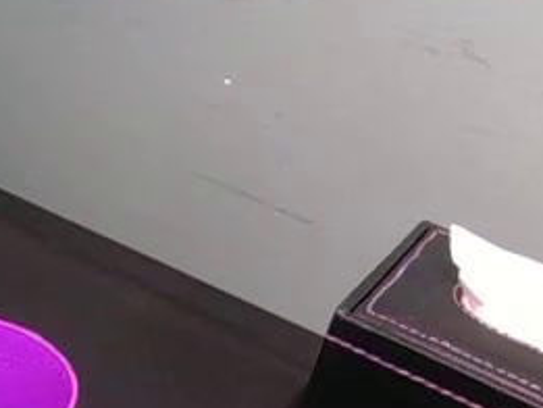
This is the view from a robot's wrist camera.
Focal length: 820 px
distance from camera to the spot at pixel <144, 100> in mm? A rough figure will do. 759
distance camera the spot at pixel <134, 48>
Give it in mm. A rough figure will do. 752
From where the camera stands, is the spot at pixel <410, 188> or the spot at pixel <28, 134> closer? spot at pixel <410, 188>
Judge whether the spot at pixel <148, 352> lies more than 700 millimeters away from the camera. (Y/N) N.
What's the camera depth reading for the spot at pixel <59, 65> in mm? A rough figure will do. 787
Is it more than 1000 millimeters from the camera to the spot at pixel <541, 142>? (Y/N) N.
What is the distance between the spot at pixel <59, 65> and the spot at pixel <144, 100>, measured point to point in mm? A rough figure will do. 92
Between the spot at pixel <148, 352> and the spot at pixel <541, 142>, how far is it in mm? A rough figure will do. 374
